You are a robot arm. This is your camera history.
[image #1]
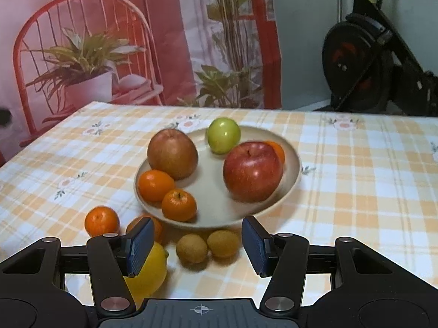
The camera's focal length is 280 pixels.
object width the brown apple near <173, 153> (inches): 2.5
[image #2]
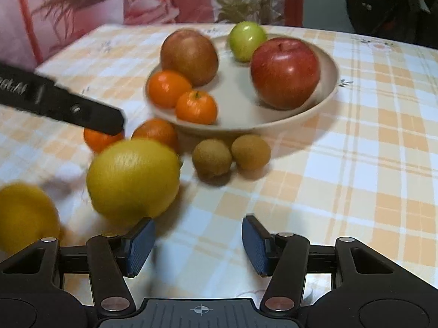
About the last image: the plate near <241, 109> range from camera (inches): 10.0
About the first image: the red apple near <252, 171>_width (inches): 2.3
